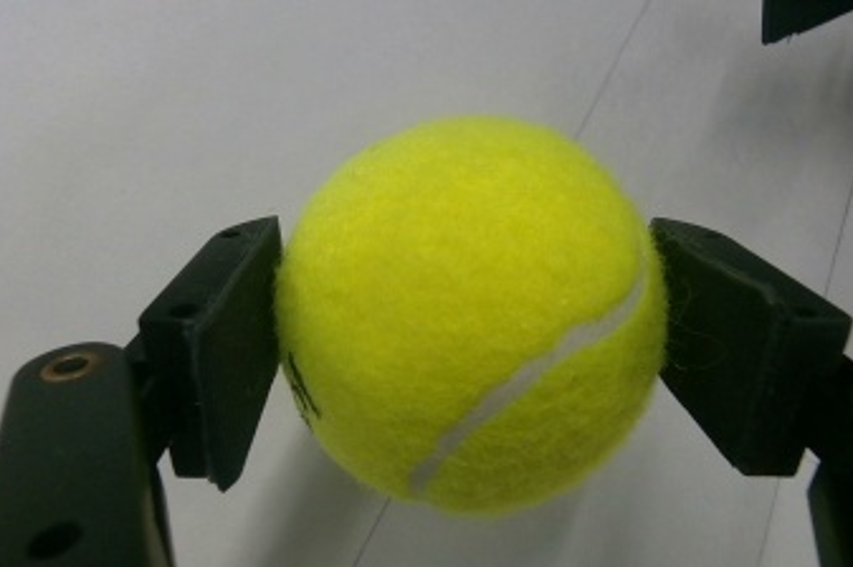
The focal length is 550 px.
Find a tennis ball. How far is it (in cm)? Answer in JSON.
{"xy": [469, 289], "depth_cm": 7.7}
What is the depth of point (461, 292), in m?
0.077
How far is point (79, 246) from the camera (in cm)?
14.8
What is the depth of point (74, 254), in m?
0.147
